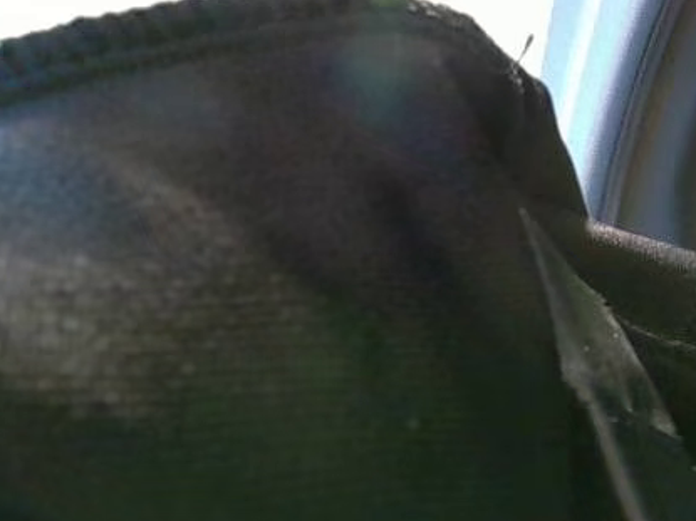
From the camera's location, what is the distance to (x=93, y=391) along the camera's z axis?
0.060 meters

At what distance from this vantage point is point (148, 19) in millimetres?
65

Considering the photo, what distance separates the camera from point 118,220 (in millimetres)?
67

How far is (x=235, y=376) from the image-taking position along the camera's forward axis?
6.5cm

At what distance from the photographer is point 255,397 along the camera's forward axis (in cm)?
6.6

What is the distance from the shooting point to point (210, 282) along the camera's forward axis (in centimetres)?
6.8

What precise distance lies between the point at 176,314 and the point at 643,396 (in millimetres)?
49

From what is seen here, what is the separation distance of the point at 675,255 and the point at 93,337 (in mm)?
68

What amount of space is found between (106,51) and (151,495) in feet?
0.142

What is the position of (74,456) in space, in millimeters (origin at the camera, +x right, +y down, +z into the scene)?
(-24, 17, 60)

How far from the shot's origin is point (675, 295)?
0.080 metres

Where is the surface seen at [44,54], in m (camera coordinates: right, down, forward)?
(-0.031, -0.021, 0.066)

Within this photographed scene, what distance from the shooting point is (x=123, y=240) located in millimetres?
66

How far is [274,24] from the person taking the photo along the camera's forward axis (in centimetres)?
6.8

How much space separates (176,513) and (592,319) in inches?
1.89

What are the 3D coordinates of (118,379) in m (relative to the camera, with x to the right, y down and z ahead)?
(-0.021, 0.011, 0.061)
